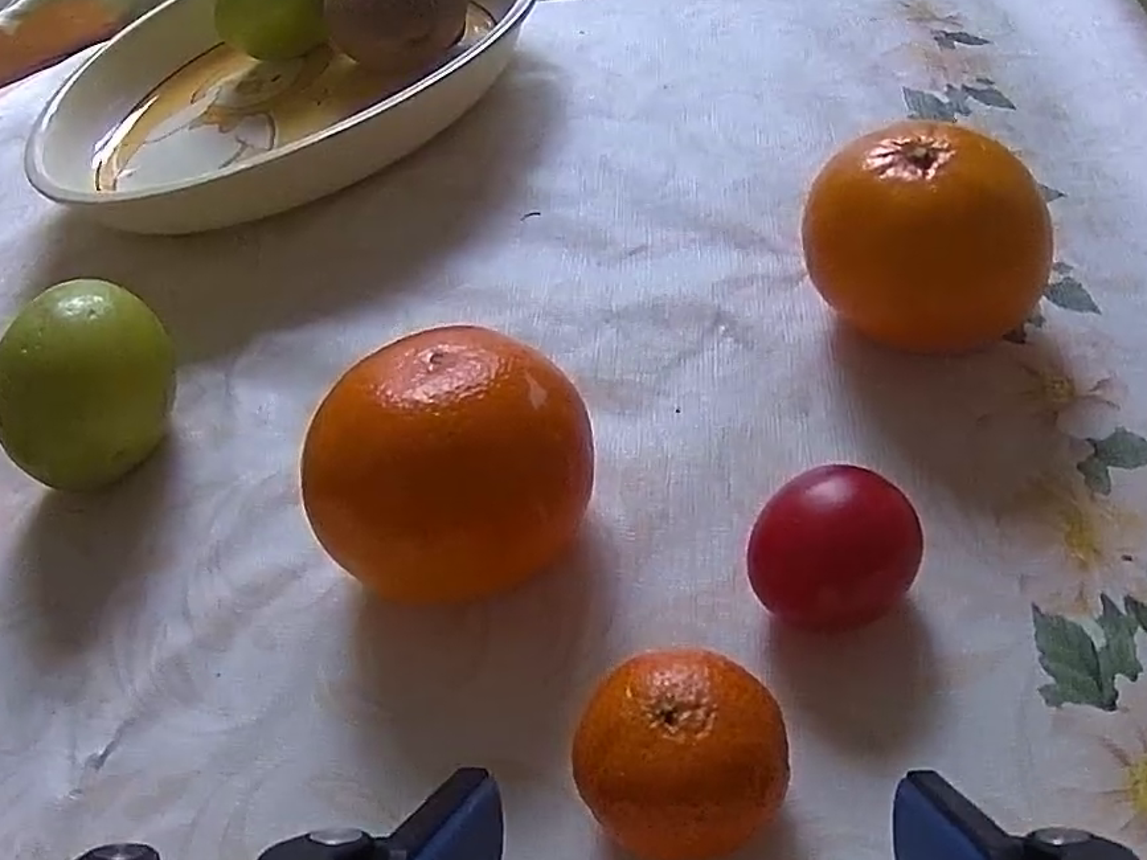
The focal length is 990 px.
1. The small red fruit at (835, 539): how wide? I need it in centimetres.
3.1 centimetres.
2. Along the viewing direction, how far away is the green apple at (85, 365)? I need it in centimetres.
19.2 centimetres.
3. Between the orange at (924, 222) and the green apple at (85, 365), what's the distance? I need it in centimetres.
18.8 centimetres.
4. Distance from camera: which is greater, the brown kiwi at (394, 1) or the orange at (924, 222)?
The brown kiwi.
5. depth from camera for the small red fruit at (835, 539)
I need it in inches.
6.7 inches.
